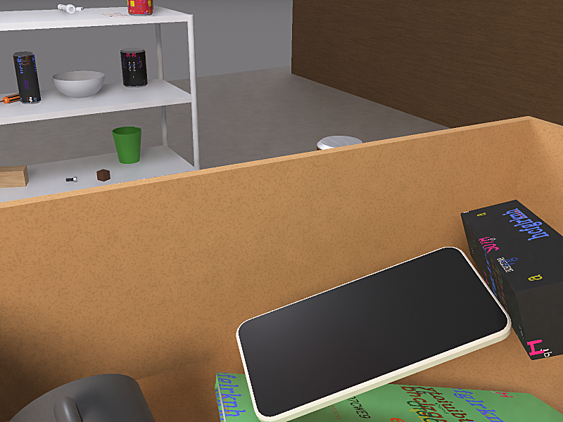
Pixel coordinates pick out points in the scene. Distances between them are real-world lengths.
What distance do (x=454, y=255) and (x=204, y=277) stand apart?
198 mm

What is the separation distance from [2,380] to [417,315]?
0.969ft

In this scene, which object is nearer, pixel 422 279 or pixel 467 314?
pixel 467 314

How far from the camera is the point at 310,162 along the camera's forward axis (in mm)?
492

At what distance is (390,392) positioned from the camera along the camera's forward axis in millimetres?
423

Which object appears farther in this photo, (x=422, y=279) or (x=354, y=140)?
(x=354, y=140)

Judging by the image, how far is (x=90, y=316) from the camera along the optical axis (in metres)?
0.446

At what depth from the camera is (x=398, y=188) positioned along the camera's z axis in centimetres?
55.0

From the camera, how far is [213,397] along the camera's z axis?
0.470 m

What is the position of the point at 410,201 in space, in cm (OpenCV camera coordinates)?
(12.1, -0.9, 56.4)

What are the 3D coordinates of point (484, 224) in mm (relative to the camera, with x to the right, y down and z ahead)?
(148, 10, 438)

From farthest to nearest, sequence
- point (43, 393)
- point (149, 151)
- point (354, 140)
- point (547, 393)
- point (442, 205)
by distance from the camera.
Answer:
point (149, 151), point (354, 140), point (442, 205), point (547, 393), point (43, 393)

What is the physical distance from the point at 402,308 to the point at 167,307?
197 millimetres

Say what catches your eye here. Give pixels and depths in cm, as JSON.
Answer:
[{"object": "box", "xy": [521, 271], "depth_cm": 32.7}, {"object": "phone", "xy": [368, 334], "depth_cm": 36.1}]

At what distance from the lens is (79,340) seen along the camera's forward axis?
0.449 metres

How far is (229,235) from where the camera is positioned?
0.480 metres

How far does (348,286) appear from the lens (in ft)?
1.285

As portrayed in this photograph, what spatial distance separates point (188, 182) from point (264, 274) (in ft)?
0.375
